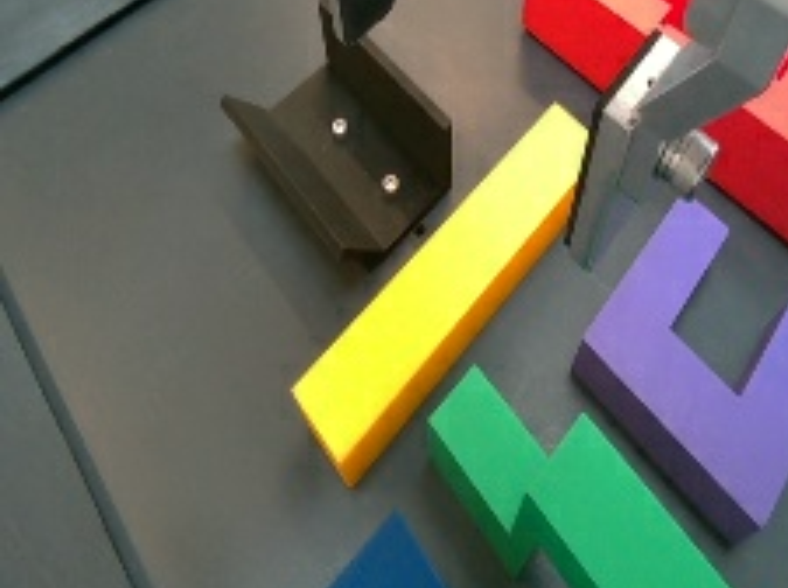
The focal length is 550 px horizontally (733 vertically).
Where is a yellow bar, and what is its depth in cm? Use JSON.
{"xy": [369, 383], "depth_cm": 26.1}
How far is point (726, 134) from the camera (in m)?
0.33
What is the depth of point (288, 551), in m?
0.26
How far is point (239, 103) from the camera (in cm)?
34.5
